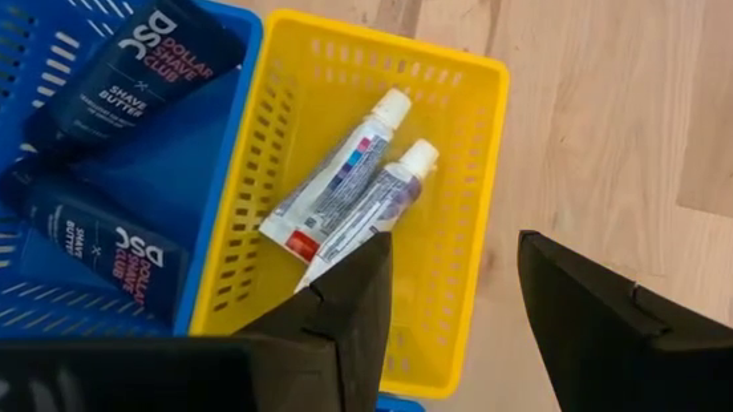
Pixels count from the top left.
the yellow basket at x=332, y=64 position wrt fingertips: 51 millimetres left, 32 millimetres up, 127 millimetres forward
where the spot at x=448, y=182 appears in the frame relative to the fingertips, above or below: above
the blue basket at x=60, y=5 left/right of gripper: left
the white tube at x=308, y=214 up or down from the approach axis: down
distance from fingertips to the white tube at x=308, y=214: 130 millimetres
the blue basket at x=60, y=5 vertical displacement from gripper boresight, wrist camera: 60 millimetres up
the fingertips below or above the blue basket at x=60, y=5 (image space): below
